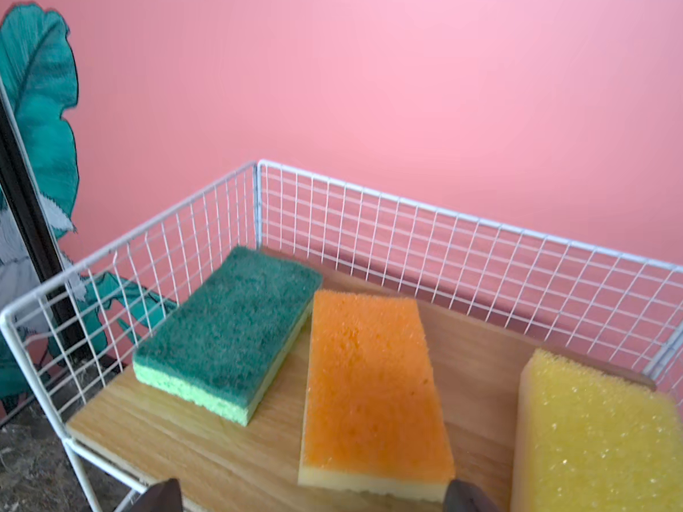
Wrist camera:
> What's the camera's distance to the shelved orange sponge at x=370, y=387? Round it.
Approx. 20 cm.
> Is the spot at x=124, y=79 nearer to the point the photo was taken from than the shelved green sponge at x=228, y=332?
No.
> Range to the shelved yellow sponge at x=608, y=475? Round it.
Approx. 17 cm.
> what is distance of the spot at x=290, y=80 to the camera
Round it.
Approx. 39 cm.
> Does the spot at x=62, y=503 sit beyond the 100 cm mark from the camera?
No.
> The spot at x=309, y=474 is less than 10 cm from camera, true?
No.
